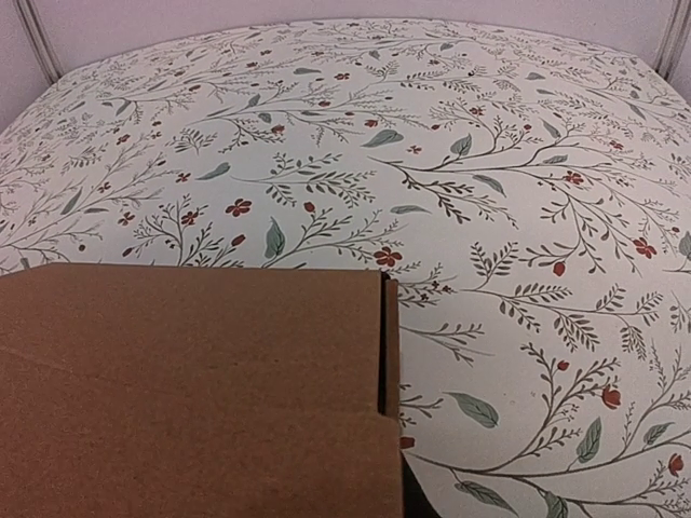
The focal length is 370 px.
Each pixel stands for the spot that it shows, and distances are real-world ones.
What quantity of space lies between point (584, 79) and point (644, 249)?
277 mm

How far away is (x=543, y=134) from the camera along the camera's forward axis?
0.273 m

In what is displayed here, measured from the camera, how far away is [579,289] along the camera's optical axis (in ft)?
0.592

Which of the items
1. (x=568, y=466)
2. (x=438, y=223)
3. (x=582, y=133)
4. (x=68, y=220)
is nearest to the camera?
(x=568, y=466)

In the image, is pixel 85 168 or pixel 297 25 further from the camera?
pixel 297 25

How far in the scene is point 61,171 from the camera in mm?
300

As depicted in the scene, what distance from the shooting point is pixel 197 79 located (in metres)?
0.385

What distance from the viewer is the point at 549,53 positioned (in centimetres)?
39.5

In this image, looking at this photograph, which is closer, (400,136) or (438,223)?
(438,223)

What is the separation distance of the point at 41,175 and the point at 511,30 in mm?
658

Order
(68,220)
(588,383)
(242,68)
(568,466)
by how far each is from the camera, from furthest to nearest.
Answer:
(242,68) > (68,220) > (588,383) > (568,466)

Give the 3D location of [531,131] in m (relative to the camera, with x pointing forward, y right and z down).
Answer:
(0.275, 0.158, -0.107)

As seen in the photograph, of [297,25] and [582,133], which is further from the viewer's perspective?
[297,25]

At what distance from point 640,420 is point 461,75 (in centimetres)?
34.6

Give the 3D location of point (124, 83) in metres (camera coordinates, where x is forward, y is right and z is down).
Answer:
(0.425, -0.322, -0.250)

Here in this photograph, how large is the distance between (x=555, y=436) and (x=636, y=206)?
0.190 meters

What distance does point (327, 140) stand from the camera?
0.906ft

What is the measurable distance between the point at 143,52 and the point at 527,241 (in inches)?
26.20

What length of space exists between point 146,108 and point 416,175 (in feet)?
1.049

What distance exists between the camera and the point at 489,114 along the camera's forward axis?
0.956ft

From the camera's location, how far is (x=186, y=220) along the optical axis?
0.766 ft

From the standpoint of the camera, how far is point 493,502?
0.399 feet

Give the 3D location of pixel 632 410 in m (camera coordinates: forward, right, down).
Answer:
(0.135, 0.143, 0.077)
